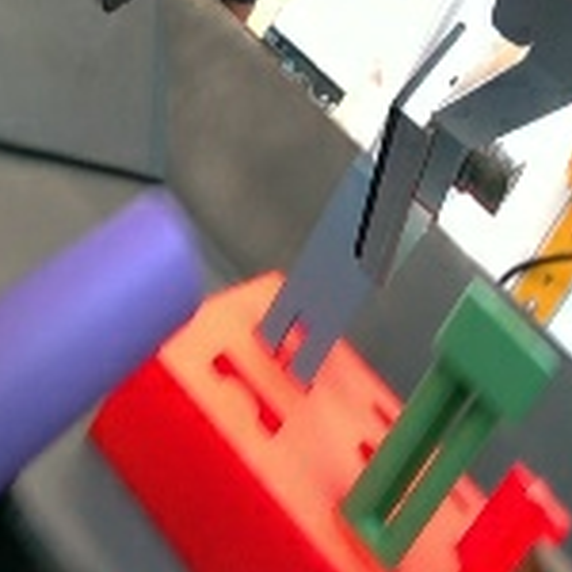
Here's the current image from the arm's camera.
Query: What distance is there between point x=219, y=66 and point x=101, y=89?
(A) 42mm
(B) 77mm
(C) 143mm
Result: C
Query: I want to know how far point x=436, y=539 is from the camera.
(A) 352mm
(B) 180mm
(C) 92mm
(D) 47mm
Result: A
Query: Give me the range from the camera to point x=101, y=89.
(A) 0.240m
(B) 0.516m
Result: B
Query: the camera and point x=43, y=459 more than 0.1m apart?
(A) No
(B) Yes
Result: B
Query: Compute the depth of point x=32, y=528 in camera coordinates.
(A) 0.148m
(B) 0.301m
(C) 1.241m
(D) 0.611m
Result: A
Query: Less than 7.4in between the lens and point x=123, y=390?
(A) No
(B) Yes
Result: A
